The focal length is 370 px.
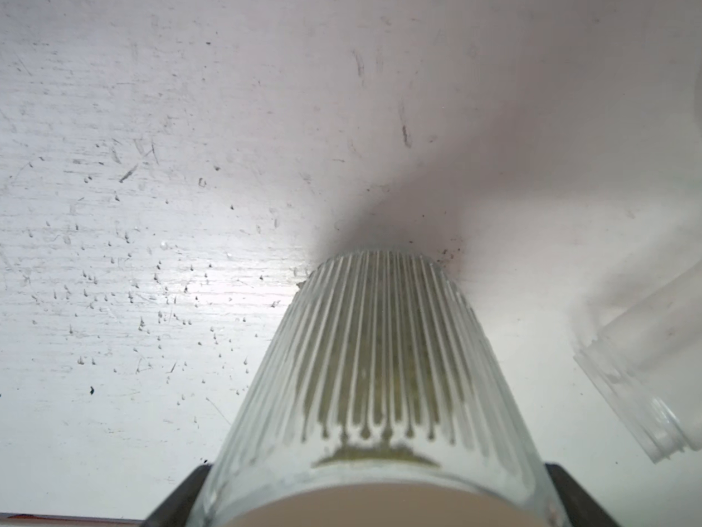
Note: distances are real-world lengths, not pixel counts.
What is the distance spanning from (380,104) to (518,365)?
5.45 inches

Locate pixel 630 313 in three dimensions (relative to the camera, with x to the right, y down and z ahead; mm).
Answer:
(137, 23, 173)

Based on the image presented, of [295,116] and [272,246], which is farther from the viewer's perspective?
[272,246]

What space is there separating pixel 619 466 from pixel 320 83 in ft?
0.826

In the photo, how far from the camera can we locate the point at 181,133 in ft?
0.536

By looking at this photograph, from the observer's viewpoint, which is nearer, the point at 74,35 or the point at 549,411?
the point at 74,35

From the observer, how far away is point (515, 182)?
0.525 feet

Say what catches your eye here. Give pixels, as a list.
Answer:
- ribbed jar (376,345)

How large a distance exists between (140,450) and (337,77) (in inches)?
8.70

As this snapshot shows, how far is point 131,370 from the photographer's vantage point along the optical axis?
207 mm

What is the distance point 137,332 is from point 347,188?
12.9 centimetres

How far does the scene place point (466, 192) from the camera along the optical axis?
0.534 feet

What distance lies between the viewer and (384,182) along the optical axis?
0.537 ft

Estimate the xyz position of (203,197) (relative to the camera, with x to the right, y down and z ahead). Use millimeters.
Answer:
(-65, -27, 172)

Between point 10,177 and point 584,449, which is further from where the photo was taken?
point 584,449

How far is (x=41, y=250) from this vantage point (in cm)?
18.7

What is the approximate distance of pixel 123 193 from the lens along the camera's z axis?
0.572ft

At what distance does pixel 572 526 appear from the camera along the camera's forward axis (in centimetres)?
7.3
